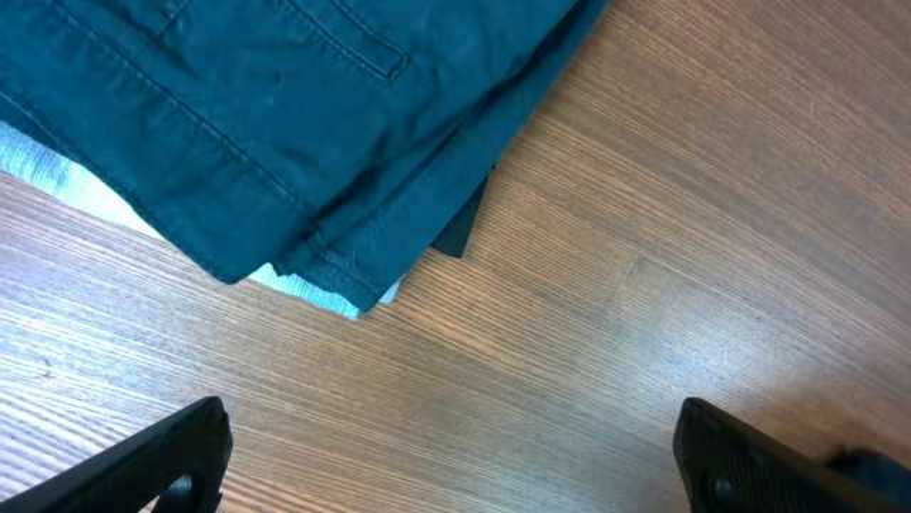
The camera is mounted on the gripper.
Along the direction of approach, how far does the pale blue garment near (30, 161) lie ahead of the tips?
about 0.125m
What forward advance puts the fingertips level with the dark cloth near (295, 126)?
about 0.094m
the move, not forward, that aims the claw at the dark cloth near (295, 126)?
left by 0.056m / up by 0.043m
Side offset from my fingertips to the pale blue garment near (30, 161)?
left by 0.185m
